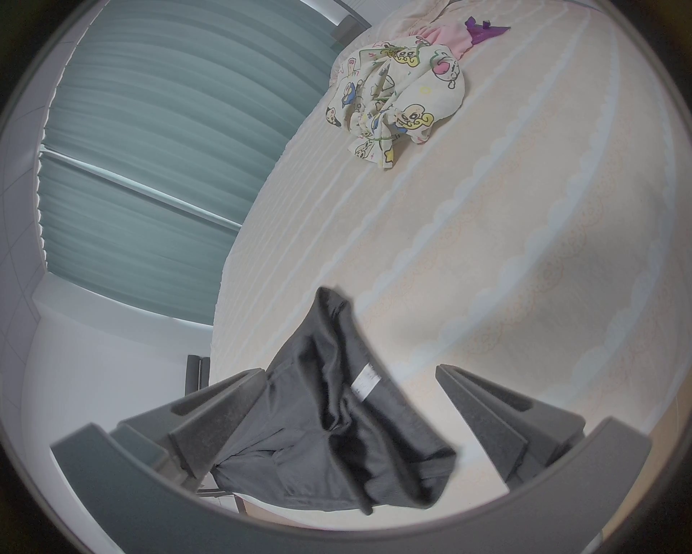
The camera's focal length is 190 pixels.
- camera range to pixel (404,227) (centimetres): 17.7
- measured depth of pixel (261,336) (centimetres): 36.2
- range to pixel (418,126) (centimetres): 16.3
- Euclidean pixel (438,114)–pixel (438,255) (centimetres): 16.8
